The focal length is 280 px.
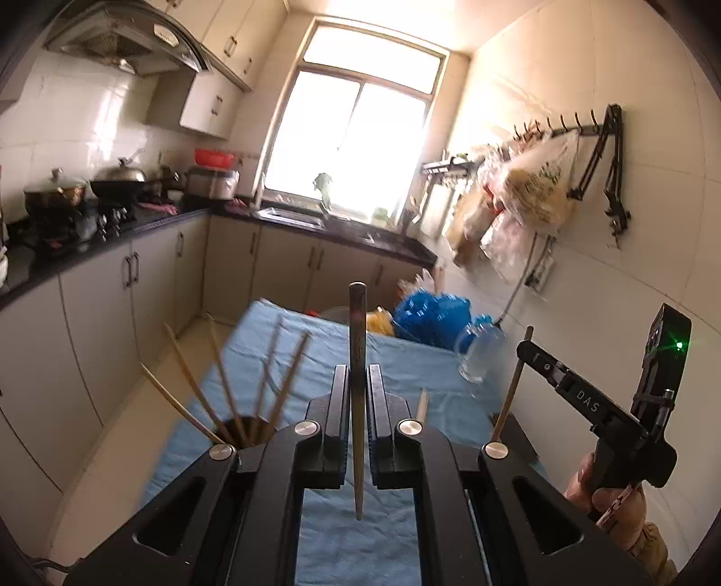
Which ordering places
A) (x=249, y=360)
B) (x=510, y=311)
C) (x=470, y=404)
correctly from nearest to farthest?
(x=249, y=360), (x=470, y=404), (x=510, y=311)

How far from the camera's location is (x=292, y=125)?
185.2 centimetres

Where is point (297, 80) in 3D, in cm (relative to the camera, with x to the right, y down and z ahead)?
(-49.4, -180.2, 169.1)

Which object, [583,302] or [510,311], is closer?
[583,302]

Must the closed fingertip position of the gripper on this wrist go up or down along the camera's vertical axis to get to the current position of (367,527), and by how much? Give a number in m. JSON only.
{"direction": "down", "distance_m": 0.262}

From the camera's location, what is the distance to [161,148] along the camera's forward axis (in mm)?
1296

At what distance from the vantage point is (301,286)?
1698mm

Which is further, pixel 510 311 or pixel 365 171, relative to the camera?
pixel 365 171

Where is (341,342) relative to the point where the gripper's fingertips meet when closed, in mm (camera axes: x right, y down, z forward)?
(-42, 69, 559)

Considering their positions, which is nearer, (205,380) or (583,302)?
(205,380)

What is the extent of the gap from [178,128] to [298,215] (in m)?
1.057

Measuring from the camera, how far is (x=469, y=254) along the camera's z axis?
1223 mm

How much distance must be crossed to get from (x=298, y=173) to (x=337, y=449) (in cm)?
227.2

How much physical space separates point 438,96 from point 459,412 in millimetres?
2236

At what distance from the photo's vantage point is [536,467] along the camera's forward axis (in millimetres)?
422

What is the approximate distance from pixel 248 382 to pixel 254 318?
9.07 inches

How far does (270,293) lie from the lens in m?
1.706

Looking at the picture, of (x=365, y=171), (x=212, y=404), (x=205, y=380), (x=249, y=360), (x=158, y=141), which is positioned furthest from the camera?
(x=365, y=171)

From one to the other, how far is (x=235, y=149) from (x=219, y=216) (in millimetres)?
749

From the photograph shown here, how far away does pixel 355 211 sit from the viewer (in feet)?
7.000

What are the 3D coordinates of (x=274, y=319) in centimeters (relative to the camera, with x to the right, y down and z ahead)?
(-21.4, 4.6, 68.9)

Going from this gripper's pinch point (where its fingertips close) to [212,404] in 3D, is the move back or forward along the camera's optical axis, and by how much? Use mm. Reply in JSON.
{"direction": "forward", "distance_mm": 252}

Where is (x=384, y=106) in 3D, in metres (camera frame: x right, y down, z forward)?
(0.209, -1.558, 1.809)

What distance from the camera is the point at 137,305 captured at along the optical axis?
933mm

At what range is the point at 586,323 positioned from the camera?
535mm

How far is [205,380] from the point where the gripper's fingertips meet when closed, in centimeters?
41.0

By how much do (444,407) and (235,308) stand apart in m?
1.573
